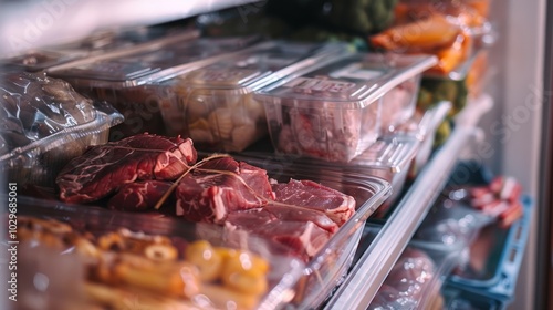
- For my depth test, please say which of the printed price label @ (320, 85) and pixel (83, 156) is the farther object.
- The printed price label @ (320, 85).
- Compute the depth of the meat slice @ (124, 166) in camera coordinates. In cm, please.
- About 69.6 cm.
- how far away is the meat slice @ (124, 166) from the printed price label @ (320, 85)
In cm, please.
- About 22.7 cm.
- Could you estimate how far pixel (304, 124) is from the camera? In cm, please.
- About 82.8 cm.
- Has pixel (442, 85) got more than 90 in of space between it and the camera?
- No.
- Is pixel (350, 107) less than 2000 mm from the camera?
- Yes.
